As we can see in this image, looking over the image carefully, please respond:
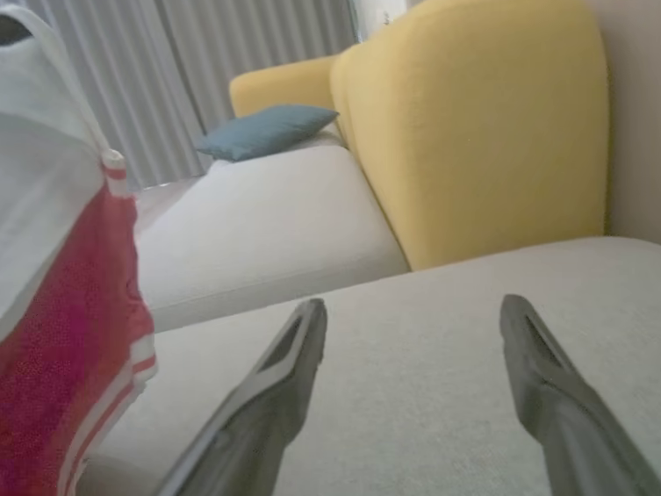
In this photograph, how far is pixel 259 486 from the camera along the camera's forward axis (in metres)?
0.07

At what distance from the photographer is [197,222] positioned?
3.224 feet

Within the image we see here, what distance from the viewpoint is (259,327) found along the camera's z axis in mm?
479

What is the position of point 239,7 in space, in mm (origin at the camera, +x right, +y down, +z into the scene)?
(-667, -1805, 3507)

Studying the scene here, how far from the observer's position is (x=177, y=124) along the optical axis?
3.79 m

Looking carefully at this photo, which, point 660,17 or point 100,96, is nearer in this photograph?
point 660,17

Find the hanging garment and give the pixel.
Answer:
[12,348]

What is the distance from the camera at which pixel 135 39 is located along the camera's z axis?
11.703 ft

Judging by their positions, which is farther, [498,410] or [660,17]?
[660,17]

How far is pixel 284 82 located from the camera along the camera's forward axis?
2.84m

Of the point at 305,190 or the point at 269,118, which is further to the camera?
the point at 269,118

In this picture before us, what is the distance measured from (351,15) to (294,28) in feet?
1.50

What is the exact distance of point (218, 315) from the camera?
0.69m

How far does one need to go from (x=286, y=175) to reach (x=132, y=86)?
2952mm

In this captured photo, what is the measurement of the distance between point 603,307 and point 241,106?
9.297 ft

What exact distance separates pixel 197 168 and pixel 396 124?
11.487 feet

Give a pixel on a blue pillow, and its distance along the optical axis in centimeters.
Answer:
(267, 128), 179.1 centimeters

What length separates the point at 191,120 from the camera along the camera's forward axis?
3766mm

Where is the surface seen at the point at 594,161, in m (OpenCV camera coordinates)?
(0.381, -0.127, 0.578)
